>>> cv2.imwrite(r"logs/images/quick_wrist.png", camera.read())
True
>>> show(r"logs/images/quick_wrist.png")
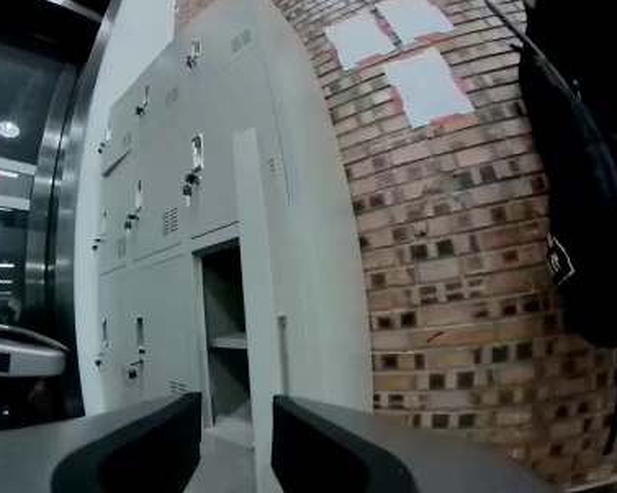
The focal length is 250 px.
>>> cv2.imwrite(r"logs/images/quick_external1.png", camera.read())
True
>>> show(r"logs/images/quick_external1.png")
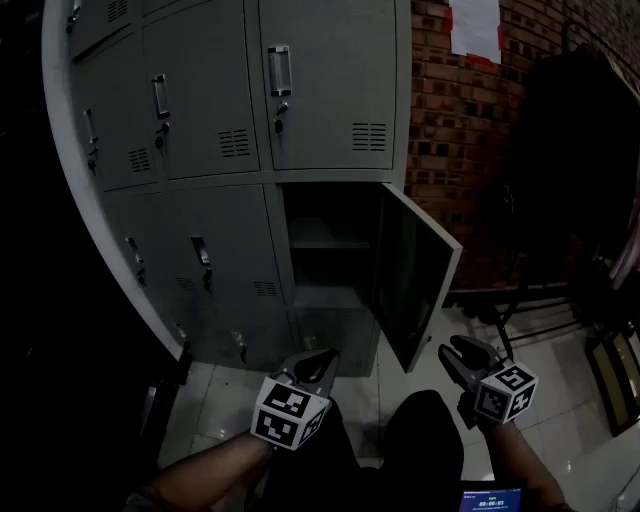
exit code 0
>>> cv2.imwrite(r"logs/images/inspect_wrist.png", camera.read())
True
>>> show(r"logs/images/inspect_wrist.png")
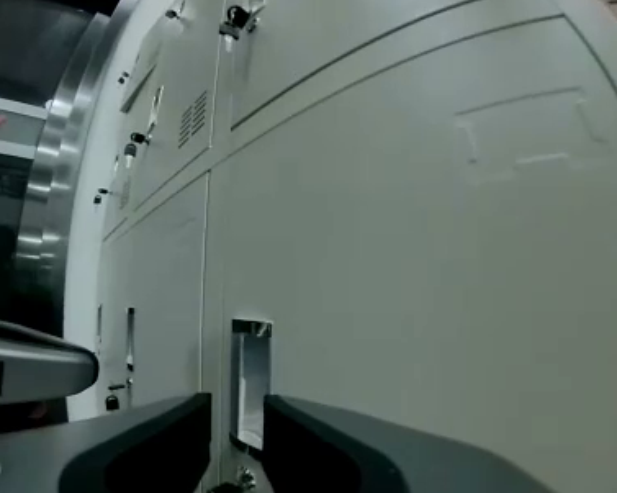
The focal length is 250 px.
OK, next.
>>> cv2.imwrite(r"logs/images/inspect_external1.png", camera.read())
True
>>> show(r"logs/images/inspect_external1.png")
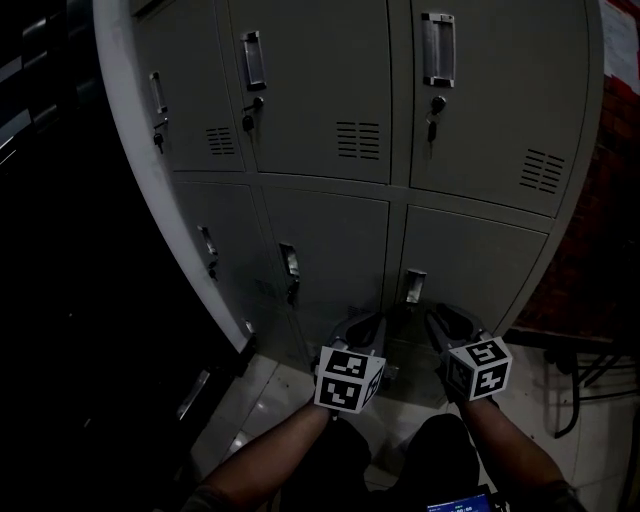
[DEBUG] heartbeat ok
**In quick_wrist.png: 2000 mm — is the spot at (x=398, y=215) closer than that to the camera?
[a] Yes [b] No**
[a] Yes

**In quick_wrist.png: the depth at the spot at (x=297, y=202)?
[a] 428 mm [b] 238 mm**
[a] 428 mm

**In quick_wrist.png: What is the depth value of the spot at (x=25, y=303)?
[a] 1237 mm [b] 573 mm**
[b] 573 mm

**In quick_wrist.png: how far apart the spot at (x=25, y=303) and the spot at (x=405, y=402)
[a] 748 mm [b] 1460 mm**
[b] 1460 mm

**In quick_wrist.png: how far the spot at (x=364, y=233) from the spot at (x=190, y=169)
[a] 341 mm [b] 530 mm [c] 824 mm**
[b] 530 mm

